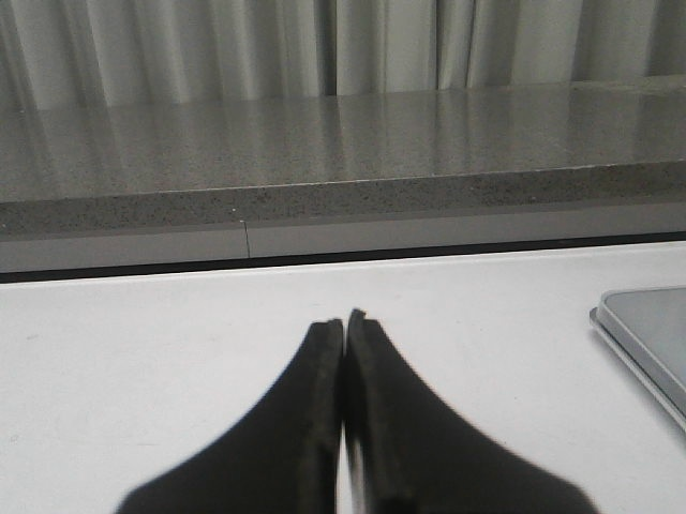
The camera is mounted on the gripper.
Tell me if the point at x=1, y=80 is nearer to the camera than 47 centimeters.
no
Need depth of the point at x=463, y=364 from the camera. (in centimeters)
41.8 centimeters
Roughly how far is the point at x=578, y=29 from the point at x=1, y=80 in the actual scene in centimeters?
122.0 centimeters
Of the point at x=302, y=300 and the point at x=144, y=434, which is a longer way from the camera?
the point at x=302, y=300
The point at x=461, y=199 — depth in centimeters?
56.7 centimeters
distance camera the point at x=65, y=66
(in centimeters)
111.3 centimeters
